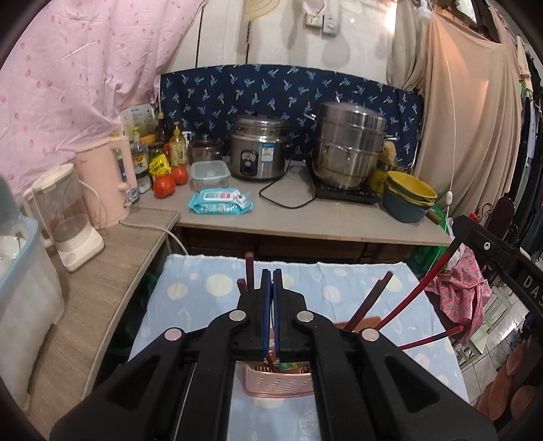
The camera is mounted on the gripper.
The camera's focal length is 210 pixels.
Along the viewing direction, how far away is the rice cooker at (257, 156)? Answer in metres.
roughly 0.784 metres
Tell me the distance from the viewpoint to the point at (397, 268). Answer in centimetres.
roughly 54.2 centimetres
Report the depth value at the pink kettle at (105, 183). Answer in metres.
roughly 0.427 metres
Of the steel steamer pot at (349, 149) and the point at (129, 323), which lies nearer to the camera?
the point at (129, 323)
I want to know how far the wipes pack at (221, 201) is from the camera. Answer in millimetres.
roughly 634 millimetres
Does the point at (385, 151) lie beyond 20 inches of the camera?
yes
